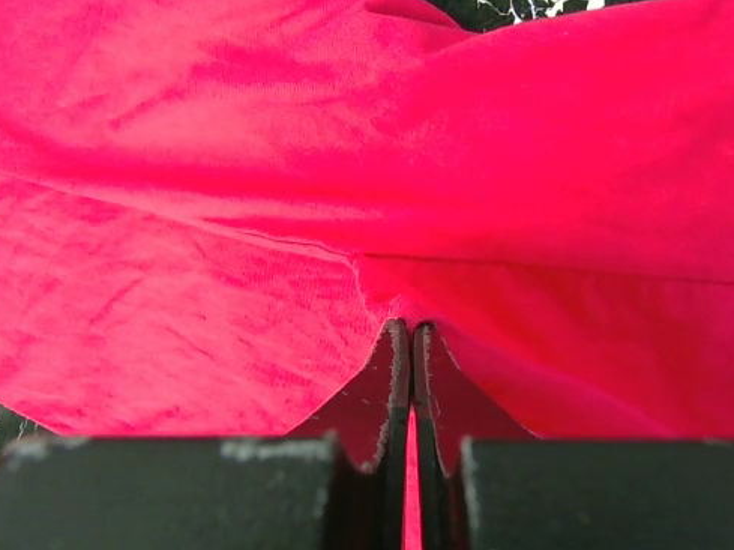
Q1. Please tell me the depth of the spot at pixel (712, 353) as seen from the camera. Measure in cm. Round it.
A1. The camera is 20 cm from the spot at pixel (712, 353).

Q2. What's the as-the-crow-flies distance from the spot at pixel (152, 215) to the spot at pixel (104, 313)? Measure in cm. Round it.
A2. They're about 7 cm apart.

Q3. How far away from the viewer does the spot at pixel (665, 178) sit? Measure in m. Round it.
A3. The depth is 0.19 m.

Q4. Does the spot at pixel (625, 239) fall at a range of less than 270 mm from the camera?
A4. yep

